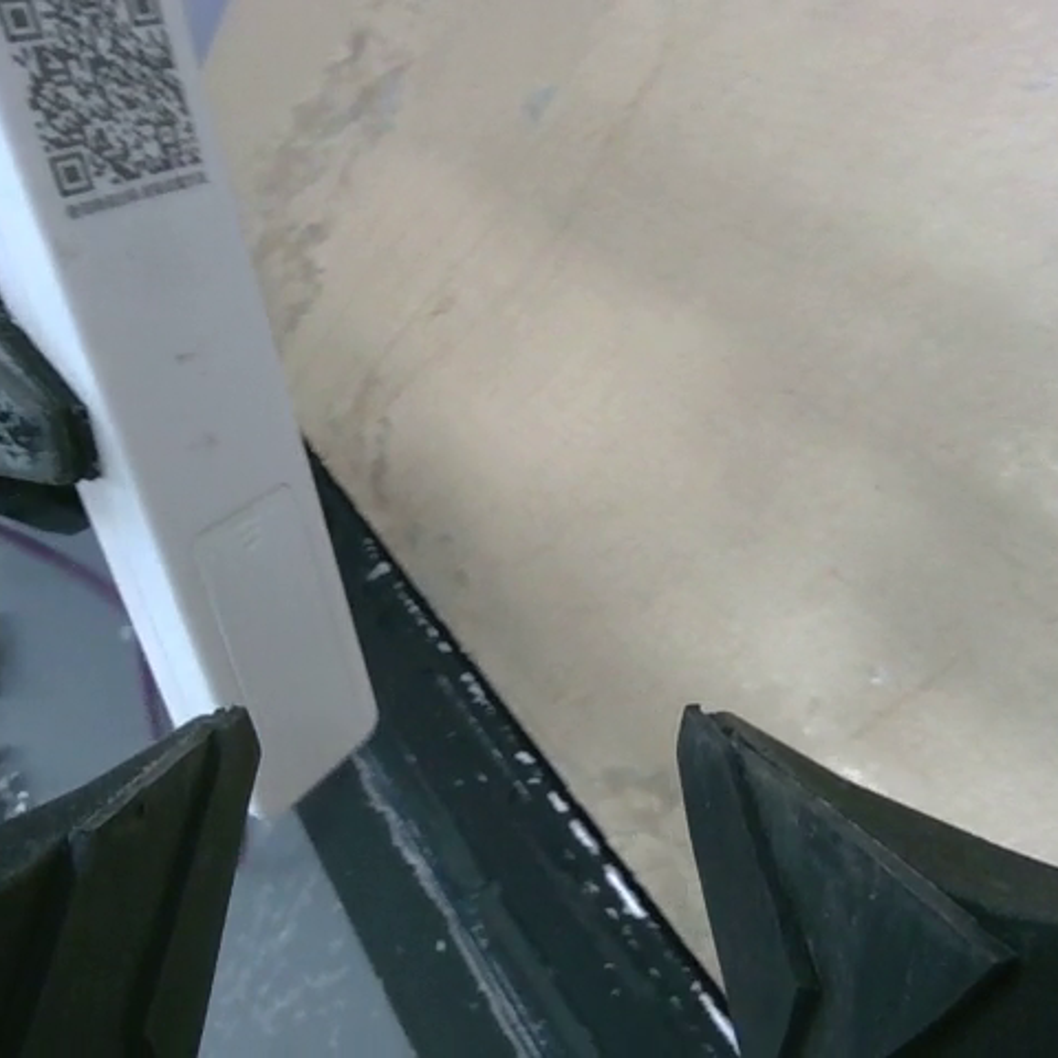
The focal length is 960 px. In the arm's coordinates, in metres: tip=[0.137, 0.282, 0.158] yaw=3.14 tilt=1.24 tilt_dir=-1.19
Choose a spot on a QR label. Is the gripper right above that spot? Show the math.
QR label: at (113, 122)
Spot straight below the gripper: (885, 742)
Gap right in the image ≈ -0.008 m
Gap up in the image ≈ 0.079 m
Image right, in the arm's axes = (cos(yaw), sin(yaw)) = (cos(3.14), sin(3.14)) = (-1.000, 0.002)
Image up, in the arm's axes = (-sin(yaw), cos(yaw)) = (-0.002, -1.000)
Move = gap right × image right + gap up × image up = -0.008 × (-1.000, 0.002) + 0.079 × (-0.002, -1.000) = (0.008, -0.079) m
Goal = tip + move = (0.137, 0.282) + (0.008, -0.079) = (0.145, 0.203) m
Length of the move = √(0.008² + (-0.079)²) = 0.079 m
Lined up (within 0.02 m)? 0.079 ≥ 0.02, so no
